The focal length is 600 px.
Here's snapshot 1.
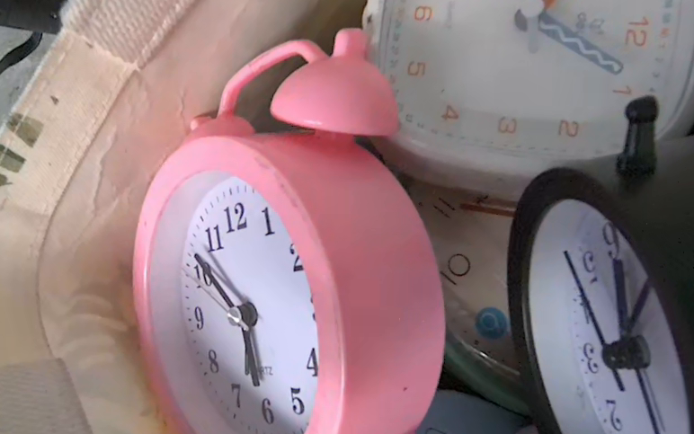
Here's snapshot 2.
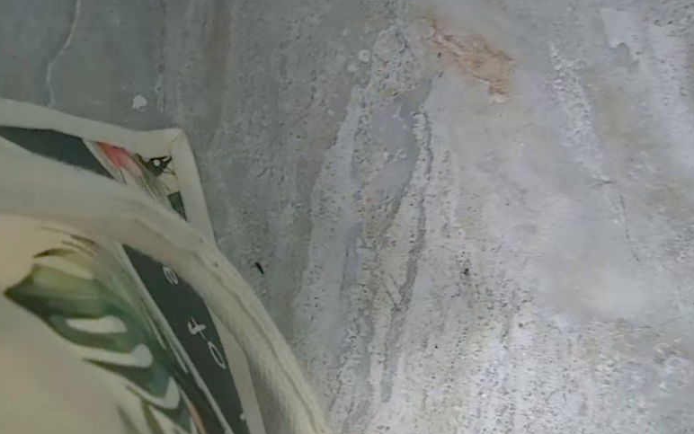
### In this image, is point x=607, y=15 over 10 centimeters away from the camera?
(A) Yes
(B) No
A

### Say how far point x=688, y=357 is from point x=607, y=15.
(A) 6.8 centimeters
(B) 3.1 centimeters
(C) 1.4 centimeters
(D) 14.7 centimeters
D

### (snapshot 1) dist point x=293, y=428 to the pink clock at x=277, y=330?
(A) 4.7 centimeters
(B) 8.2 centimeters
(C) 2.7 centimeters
C

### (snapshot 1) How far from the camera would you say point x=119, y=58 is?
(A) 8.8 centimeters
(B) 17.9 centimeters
B

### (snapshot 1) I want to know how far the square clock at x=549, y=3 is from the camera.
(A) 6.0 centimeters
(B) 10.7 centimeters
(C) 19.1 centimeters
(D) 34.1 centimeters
C

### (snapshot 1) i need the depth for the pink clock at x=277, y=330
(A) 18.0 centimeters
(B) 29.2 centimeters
A

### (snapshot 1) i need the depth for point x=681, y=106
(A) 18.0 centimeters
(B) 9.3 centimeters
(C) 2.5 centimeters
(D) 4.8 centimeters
A

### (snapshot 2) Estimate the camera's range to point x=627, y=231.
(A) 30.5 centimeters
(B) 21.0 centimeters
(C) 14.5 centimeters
A

